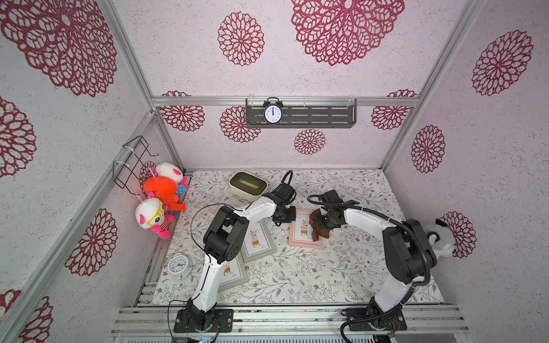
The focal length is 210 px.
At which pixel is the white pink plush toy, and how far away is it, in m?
(169, 170), 0.958 m
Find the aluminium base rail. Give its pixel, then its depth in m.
(437, 320), 0.771 m
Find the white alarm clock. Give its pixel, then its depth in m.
(180, 265), 0.846 m
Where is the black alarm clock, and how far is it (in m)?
(273, 107), 0.906 m
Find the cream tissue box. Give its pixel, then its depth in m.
(243, 186), 1.079 m
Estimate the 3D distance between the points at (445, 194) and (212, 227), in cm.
89.4
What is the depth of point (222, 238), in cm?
57.4
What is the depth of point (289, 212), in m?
0.910
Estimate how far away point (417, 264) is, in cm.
48.7
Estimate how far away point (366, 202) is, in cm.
109.4
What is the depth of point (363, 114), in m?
1.018
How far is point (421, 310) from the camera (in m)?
0.789
